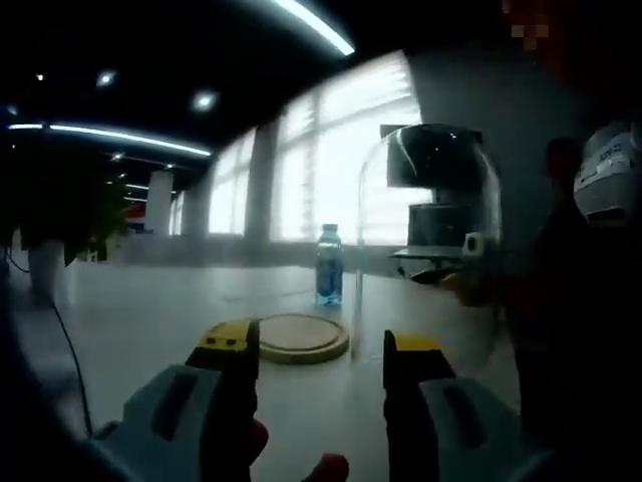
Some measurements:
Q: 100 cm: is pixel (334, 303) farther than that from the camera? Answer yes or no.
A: No.
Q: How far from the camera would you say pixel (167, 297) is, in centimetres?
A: 44.0 cm.
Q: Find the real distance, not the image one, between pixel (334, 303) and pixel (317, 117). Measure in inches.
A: 82.5 in.
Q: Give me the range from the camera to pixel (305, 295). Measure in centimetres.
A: 67.8 cm.
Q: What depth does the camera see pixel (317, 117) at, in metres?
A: 2.052 m.
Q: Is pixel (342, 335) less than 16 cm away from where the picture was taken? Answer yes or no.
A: No.
